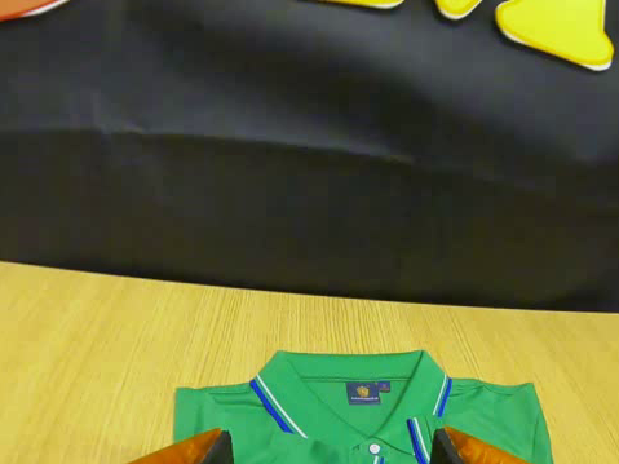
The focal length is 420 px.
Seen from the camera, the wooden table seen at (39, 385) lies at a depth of 258 mm.
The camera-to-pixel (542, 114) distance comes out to 346 mm.
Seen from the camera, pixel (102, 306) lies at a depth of 370 mm.
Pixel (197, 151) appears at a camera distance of 370 mm.
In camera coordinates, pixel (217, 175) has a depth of 381 mm.
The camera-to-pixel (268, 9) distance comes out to 318 mm.
